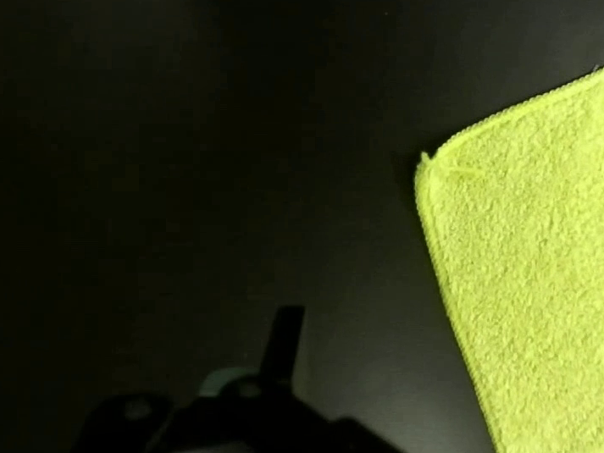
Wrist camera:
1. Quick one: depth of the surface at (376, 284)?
Maybe 296 millimeters.
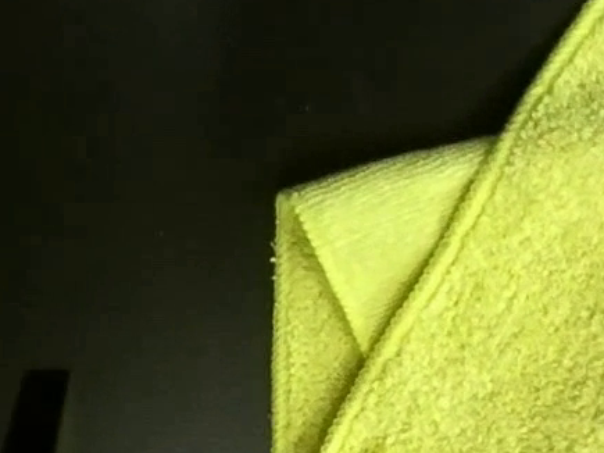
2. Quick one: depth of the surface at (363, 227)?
Maybe 315 millimeters.
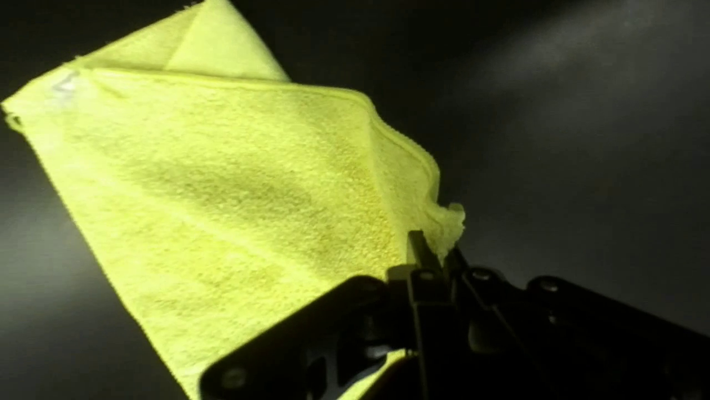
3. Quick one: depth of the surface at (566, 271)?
Maybe 267 millimeters.
